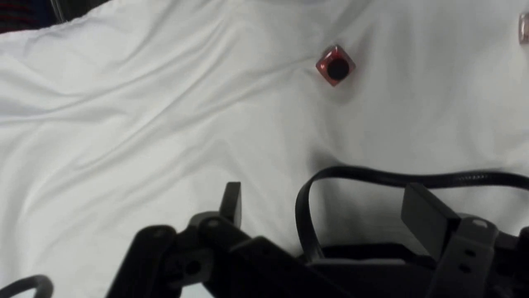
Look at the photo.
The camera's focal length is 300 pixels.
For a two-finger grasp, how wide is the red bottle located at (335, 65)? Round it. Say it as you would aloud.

three centimetres

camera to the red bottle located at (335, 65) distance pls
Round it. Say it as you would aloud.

twenty-six centimetres

